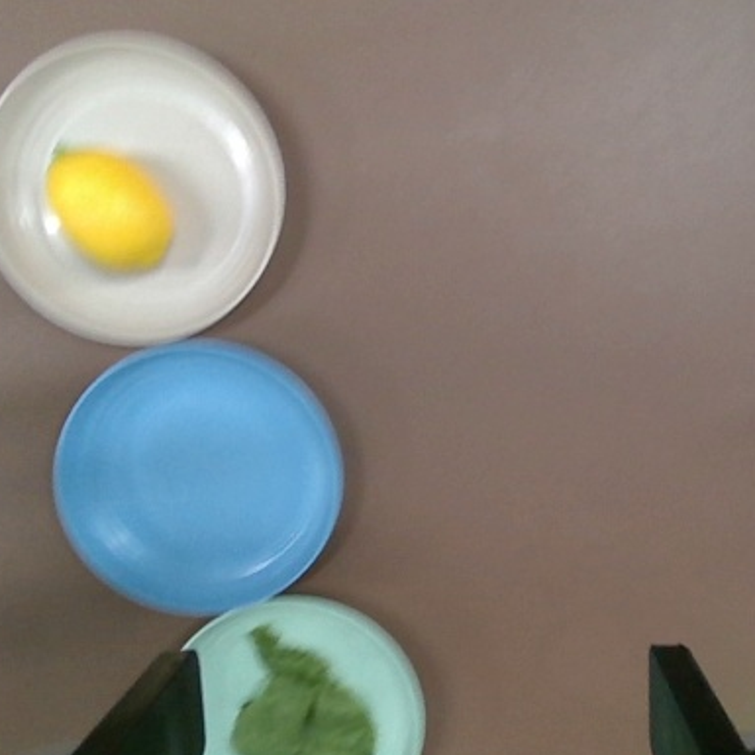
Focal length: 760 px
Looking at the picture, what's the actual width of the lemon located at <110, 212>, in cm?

Around 7.4 centimetres.

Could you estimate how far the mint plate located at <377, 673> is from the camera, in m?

Around 0.573 metres.

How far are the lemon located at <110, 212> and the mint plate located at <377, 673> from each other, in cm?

Around 37.7 centimetres.

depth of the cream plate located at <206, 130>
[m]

Around 0.507 metres.

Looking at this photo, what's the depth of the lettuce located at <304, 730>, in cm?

Around 57.4 centimetres.

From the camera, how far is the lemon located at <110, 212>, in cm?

Around 48.1 centimetres.

